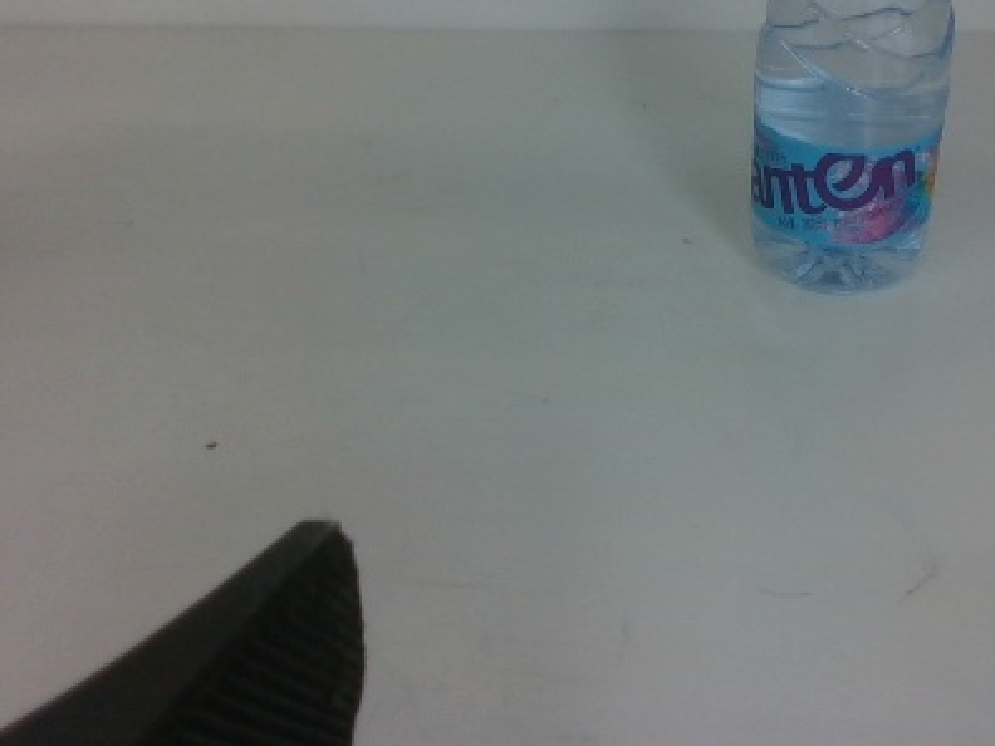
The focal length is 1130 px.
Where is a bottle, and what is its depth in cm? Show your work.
Location: (855, 38)
Edges: (757, 59), (947, 71)
Size in pixels = √((947 - 757)² + (71 - 59)²) = 190 px
Actual size ≈ 6.2 cm
Distance = focal length × actual size / size in pixels = 1130 × 6.2 / 190 = 36.9 cm
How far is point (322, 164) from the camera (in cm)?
50.0
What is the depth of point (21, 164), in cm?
50.6
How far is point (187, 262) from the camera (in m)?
0.437
